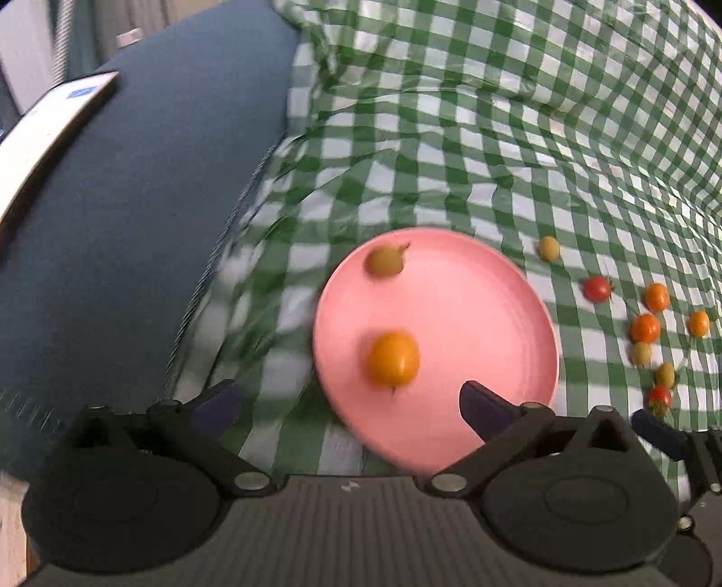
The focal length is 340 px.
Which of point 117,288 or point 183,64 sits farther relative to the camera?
point 183,64

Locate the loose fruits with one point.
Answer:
[645,327]

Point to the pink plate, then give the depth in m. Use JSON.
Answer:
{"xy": [451, 316], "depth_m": 0.275}

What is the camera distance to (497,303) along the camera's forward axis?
281 millimetres

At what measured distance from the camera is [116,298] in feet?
0.474

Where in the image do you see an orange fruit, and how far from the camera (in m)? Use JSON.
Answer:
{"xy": [393, 360], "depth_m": 0.225}

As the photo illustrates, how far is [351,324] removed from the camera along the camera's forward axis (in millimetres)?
254

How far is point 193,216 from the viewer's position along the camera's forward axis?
0.206 m

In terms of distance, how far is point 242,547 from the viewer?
0.041 metres

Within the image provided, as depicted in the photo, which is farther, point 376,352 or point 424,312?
point 424,312

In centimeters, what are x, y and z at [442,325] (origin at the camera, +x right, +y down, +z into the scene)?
(7.4, 1.9, 27.0)

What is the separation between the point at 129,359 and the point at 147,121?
0.483 ft

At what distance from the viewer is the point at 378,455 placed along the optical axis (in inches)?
8.18

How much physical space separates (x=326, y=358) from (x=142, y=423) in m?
0.156

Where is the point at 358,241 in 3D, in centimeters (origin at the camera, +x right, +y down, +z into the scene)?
(0.5, -5.5, 30.4)

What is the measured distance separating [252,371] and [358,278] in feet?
0.363

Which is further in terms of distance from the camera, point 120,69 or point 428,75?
point 428,75

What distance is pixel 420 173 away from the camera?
361 millimetres

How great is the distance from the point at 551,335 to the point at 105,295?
1.049 feet

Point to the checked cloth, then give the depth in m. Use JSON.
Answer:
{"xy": [451, 136], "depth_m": 0.402}

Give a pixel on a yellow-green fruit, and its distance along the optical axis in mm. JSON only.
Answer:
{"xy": [383, 260], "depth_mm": 270}

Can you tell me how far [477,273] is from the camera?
11.45 inches
